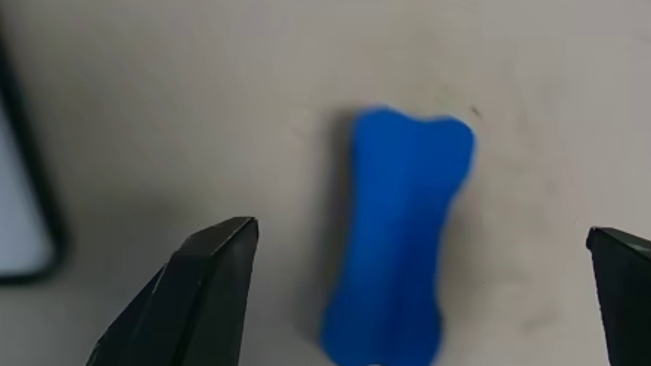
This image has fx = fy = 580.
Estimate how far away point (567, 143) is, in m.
0.167
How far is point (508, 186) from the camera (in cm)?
16.4
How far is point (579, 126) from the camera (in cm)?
16.8
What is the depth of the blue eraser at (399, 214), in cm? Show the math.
Physical size ≈ 6.8 cm
Endpoints: (379, 365), (413, 116)
Apparent size = sqrt((413 - 379)^2 + (365 - 116)^2) = 251 px
Depth = focal length * physical size / apparent size = 580 * 6.8 / 251 = 15.7 cm
